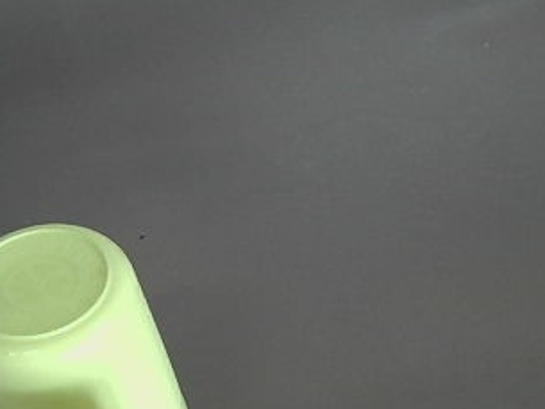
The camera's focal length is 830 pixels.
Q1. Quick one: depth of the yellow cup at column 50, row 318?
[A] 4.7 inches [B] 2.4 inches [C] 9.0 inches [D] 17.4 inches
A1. C

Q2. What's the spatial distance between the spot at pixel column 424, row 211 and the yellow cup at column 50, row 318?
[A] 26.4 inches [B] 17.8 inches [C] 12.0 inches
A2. C

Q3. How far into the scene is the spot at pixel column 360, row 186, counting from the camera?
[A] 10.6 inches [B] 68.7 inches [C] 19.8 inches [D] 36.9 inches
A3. C

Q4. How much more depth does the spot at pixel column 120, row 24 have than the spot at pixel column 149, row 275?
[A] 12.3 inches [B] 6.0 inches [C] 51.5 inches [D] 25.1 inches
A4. B

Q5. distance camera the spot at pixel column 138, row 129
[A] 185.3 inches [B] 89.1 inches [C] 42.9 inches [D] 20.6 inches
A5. D

